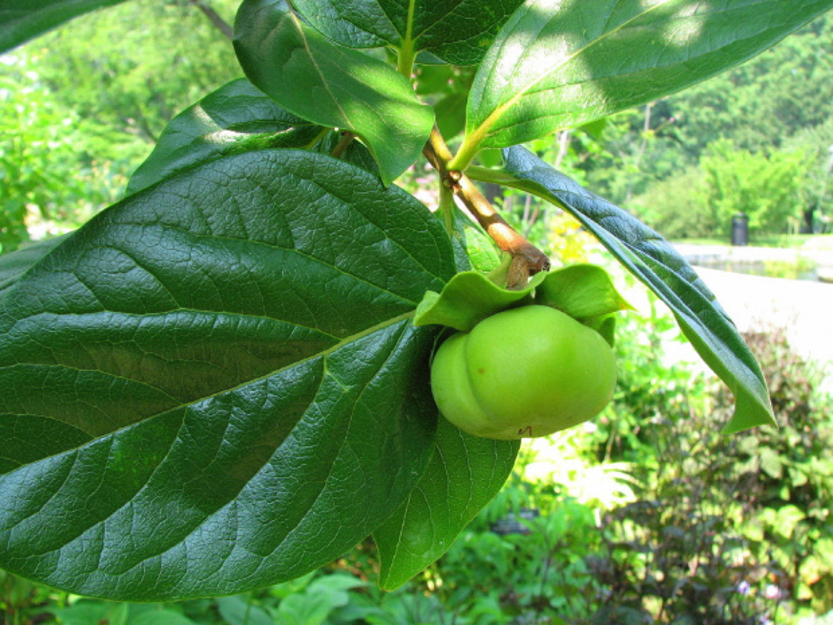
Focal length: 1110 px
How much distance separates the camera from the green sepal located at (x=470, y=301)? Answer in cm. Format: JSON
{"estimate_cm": 25.6}

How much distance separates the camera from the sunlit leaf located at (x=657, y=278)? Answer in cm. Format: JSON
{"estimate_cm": 26.7}

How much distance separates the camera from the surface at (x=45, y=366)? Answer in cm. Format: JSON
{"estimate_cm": 24.9}

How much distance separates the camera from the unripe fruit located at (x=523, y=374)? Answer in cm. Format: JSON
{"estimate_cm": 24.9}

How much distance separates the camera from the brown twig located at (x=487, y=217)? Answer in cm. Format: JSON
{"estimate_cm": 28.2}

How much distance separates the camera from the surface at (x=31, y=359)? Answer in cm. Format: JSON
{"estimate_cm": 24.8}

